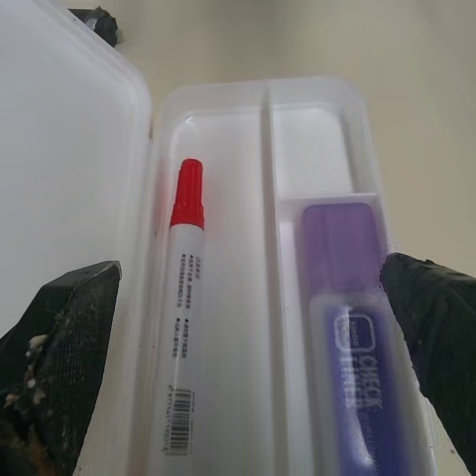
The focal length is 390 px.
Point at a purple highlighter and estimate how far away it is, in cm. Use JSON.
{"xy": [351, 311], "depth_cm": 12.6}
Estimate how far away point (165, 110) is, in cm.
18.9
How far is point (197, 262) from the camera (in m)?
0.15
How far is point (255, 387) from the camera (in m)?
0.14
